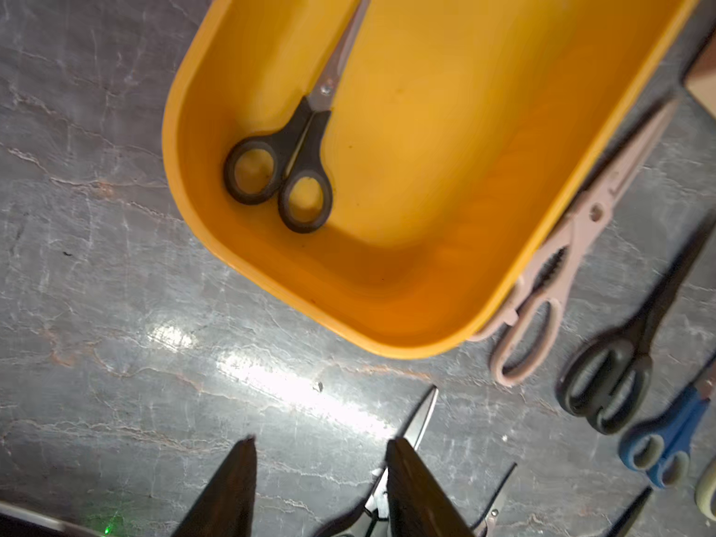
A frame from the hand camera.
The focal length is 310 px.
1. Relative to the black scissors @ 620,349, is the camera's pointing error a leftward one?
yes
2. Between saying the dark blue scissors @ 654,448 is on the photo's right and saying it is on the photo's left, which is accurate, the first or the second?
the first
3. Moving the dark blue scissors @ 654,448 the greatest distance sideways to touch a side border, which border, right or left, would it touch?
left
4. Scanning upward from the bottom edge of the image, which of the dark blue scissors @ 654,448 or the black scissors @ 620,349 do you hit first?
the dark blue scissors
